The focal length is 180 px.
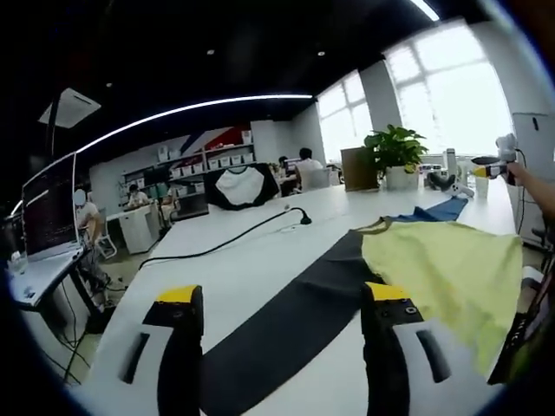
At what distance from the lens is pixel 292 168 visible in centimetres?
343.9

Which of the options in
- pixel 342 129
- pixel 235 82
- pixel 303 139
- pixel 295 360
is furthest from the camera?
pixel 303 139

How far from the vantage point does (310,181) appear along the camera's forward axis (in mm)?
2685

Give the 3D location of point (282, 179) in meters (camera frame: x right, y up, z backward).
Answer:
(-0.029, 0.453, -3.188)

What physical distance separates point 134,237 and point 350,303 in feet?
11.469

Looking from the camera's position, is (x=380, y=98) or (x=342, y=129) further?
(x=342, y=129)

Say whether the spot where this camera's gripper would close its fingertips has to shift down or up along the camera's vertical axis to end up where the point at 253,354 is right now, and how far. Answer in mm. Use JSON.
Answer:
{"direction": "down", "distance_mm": 116}

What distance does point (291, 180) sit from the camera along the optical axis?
10.819 feet

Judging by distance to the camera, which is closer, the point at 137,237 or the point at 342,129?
the point at 137,237

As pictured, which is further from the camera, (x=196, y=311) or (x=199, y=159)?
(x=199, y=159)

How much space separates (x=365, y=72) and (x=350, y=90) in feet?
1.961

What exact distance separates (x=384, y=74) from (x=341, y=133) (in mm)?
1716

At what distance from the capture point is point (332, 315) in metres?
0.196

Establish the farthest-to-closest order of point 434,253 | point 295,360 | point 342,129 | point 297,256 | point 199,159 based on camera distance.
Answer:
point 199,159
point 342,129
point 297,256
point 434,253
point 295,360

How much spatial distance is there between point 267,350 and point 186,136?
5769mm

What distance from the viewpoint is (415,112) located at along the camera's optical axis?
5.969ft

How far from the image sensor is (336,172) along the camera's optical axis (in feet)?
9.865

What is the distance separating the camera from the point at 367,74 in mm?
2302

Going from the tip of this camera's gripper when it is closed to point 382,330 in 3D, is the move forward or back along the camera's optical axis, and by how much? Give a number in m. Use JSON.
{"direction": "back", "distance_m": 0.068}

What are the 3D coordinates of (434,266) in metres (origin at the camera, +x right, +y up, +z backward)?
(0.255, -0.104, -0.218)

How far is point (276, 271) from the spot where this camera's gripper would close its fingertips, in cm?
22.2

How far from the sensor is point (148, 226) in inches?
111.40

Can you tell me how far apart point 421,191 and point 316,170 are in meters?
1.982

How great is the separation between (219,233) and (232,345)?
497 millimetres

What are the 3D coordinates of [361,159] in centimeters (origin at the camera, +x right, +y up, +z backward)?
(45.2, 26.8, -97.8)

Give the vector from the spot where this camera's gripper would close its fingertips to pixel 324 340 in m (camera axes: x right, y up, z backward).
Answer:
(0.049, -0.101, -0.036)

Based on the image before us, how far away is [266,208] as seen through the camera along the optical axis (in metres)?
0.934
